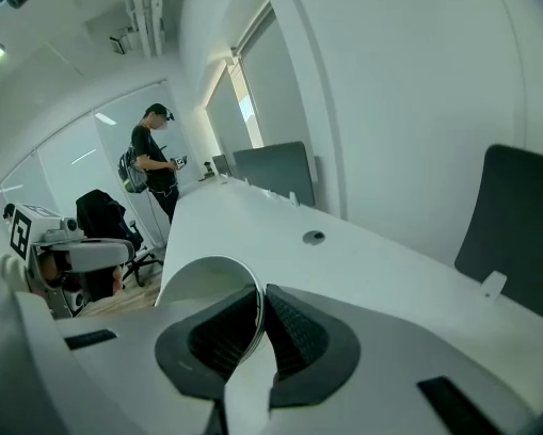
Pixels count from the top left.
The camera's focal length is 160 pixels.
the spot at pixel (265, 254) z distance from camera: 17.5 inches
the spot at pixel (240, 97) z distance from camera: 39.0 inches
the spot at pixel (378, 256) z distance from camera: 12.9 inches
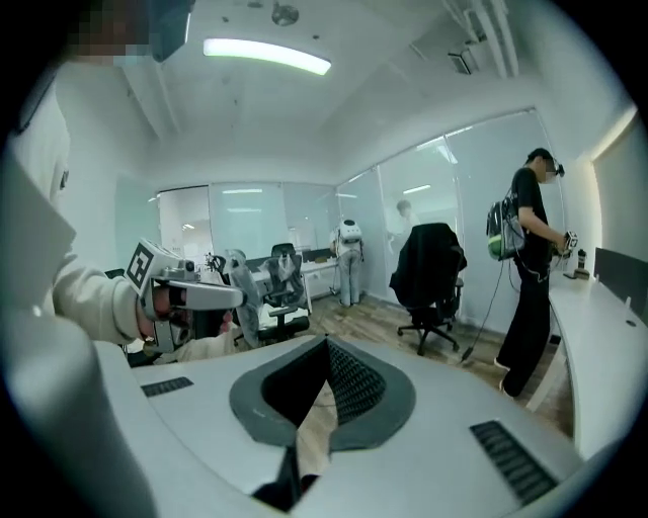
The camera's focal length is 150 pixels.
the spot at pixel (391, 149) z distance from camera: 71.8 inches
the spot at pixel (377, 320) z distance from camera: 76.2 inches
the spot at pixel (280, 290) z distance from camera: 76.1 inches
